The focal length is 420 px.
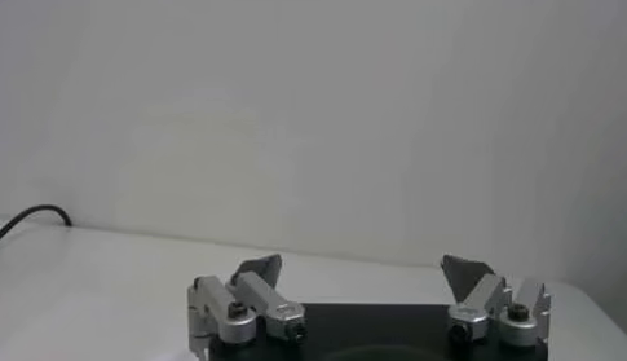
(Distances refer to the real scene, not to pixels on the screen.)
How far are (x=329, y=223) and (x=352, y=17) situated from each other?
24.2 centimetres

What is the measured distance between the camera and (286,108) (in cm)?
50.0

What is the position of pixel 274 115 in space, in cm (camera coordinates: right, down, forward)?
(-4.5, -7.7, 50.4)

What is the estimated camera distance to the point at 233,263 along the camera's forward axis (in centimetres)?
50.2

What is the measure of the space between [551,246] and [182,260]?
0.43 m

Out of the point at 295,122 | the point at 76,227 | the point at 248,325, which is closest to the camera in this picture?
the point at 248,325

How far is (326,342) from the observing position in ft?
0.47

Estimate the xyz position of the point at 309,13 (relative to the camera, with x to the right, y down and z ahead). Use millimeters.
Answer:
(-4, -188, 472)

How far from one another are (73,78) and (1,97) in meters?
0.11

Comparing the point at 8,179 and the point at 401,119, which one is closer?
the point at 401,119

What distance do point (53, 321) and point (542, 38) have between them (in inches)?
21.17

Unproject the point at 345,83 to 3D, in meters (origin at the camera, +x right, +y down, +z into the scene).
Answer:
(0.038, -0.111, 0.479)

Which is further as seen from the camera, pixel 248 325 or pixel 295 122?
pixel 295 122

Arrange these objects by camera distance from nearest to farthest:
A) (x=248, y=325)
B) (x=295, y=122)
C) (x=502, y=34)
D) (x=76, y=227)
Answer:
1. (x=248, y=325)
2. (x=502, y=34)
3. (x=295, y=122)
4. (x=76, y=227)

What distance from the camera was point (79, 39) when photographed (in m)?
0.54

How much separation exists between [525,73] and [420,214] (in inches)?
7.69

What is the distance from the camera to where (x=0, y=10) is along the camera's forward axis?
1.797ft

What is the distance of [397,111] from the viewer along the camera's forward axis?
47.5 cm

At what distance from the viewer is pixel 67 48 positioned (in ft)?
1.77

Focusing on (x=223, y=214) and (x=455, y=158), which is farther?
(x=223, y=214)

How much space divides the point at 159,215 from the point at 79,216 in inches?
4.55

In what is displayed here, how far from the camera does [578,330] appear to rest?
389mm

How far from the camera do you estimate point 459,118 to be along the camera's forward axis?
46.3 centimetres
